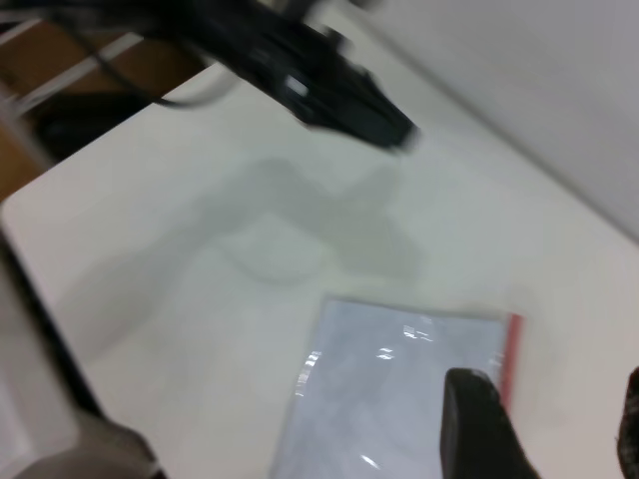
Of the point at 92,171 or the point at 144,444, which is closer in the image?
the point at 144,444

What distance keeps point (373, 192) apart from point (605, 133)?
280mm

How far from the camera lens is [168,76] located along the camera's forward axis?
1675 mm

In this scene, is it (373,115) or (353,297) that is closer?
(373,115)

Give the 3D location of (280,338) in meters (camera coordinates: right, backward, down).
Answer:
(-0.040, -0.723, 0.112)

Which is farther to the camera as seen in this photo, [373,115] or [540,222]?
[540,222]

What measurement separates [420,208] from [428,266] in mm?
85

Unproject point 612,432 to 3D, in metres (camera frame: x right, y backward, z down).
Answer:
(0.297, -0.611, 0.188)

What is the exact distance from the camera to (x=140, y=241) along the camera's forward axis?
2.720 feet

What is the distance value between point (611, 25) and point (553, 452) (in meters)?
0.41

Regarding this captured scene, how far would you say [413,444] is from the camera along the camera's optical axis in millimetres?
639

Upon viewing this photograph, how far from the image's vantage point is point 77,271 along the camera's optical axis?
823 millimetres

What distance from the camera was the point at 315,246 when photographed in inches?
30.52

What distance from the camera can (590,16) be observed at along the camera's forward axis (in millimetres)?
569

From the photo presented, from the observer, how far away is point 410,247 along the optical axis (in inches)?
29.61

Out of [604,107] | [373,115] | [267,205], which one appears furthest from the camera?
[267,205]

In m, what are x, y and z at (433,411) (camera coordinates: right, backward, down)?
(0.128, -0.651, 0.178)

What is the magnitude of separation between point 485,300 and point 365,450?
21.7cm

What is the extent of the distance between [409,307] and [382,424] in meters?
0.14

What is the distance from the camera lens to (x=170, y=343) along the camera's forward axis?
745mm

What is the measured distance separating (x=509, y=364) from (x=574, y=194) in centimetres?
23.6

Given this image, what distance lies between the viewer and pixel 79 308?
2.605ft

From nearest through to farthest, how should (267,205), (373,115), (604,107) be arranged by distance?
(373,115)
(604,107)
(267,205)
